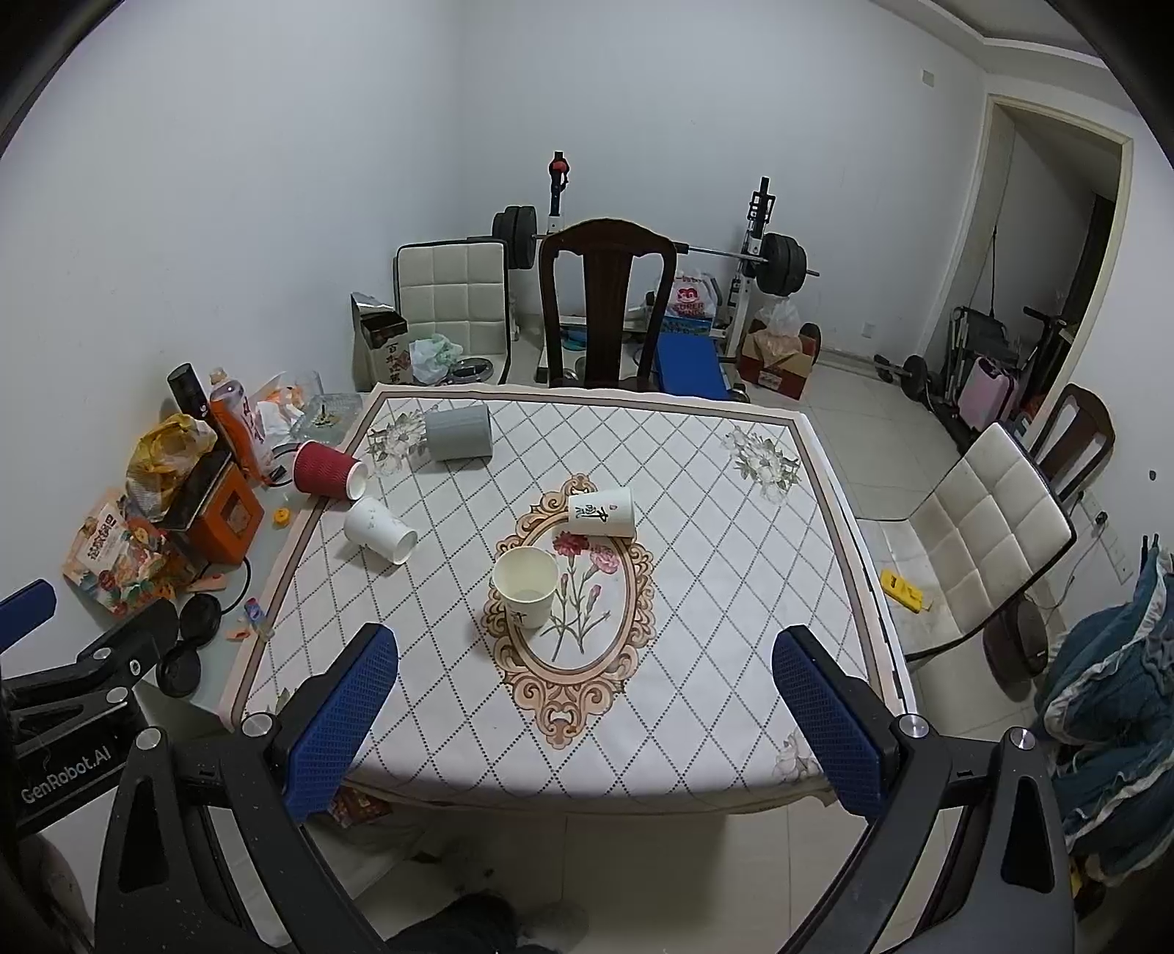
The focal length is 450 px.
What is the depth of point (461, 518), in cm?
65.2
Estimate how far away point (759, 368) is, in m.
2.216
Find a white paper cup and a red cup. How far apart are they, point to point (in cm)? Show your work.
White paper cup: at (523, 577), depth ≈ 50.3 cm
Red cup: at (323, 472), depth ≈ 61.8 cm
Offset in the image plane ≈ 35.8 cm
Depth offset = 61.8 - 50.3 = 11.5 cm
Distance = √(offset in the image plane² + depth offset²) = √(35.8² + 11.5²) = 37.6 cm
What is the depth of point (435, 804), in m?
0.481
